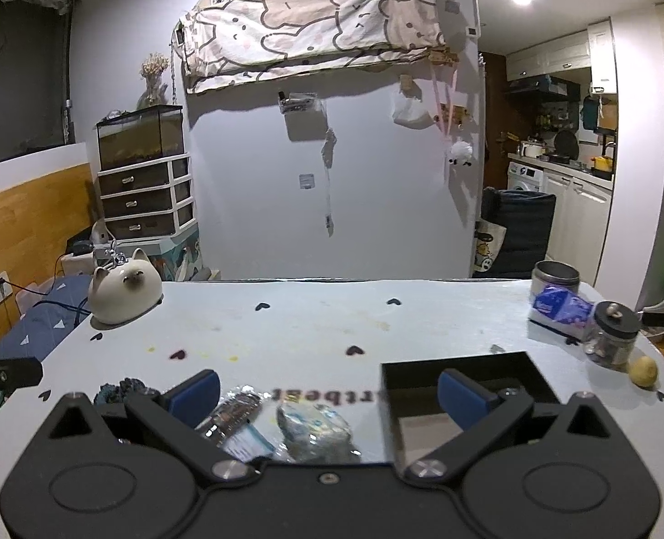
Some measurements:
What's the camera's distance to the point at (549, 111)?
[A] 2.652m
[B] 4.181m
A
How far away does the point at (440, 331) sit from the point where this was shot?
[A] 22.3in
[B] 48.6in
A
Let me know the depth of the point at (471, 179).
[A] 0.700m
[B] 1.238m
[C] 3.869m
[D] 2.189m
B
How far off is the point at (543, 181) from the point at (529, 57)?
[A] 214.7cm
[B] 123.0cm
B
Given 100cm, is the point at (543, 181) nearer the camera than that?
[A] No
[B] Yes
A
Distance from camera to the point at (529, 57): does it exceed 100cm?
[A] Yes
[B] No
A
